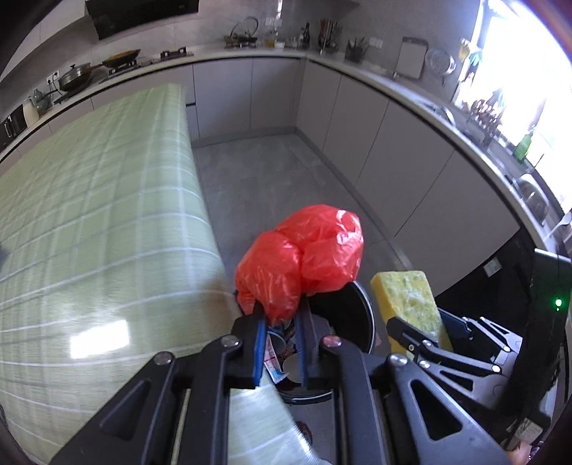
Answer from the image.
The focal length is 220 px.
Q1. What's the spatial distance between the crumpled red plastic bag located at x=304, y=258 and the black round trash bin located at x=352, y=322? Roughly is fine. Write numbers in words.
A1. Thirty-two centimetres

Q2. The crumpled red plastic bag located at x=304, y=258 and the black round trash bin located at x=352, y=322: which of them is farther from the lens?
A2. The black round trash bin

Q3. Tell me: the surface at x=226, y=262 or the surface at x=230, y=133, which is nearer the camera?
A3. The surface at x=226, y=262

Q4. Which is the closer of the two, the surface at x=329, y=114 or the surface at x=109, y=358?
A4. The surface at x=109, y=358

